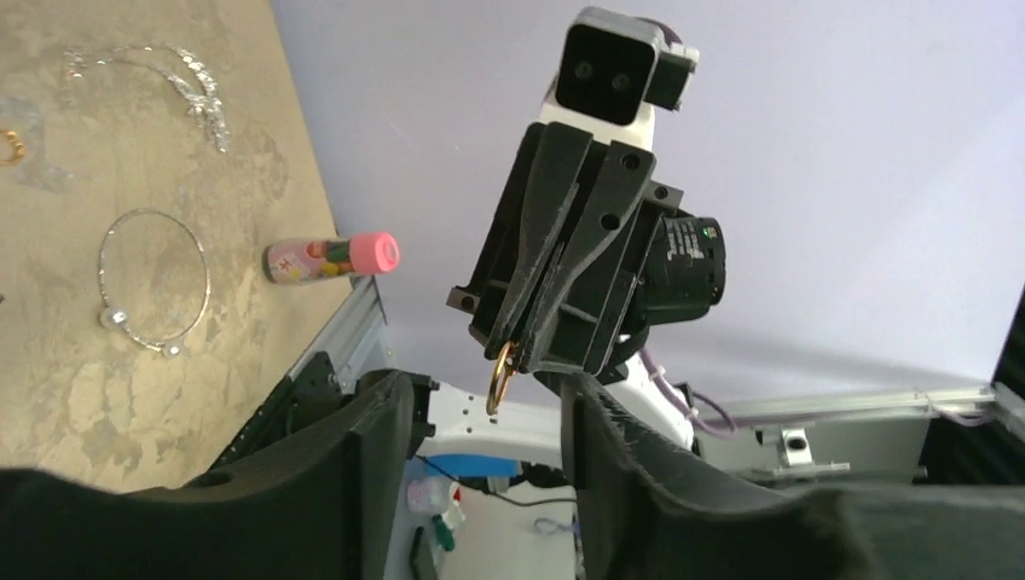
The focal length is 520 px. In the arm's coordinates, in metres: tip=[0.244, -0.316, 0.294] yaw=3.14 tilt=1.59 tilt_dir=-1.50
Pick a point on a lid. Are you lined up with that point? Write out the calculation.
Lid: pixel (375, 256)
Going straight down, the gripper lands: left of the picture
Error right in the picture ~ 0.174 m
Error up in the picture ~ 0.306 m
Picture right, in the arm's axes = (cos(yaw), sin(yaw)) = (cos(3.14), sin(3.14)) = (-1.000, 0.002)
Picture up, in the arm's axes = (-sin(yaw), cos(yaw)) = (-0.002, -1.000)
Move = error right * picture right + error up * picture up = 0.174 * (-1.000, 0.002) + 0.306 * (-0.002, -1.000) = (-0.175, -0.306) m
Target = tip + move = (0.244, -0.316) + (-0.175, -0.306) = (0.069, -0.622) m
Distance to move = sqrt((-0.175)**2 + (-0.306)**2) = 0.353 m
Lined up (within 0.02 m)? 0.353 >= 0.02, so no
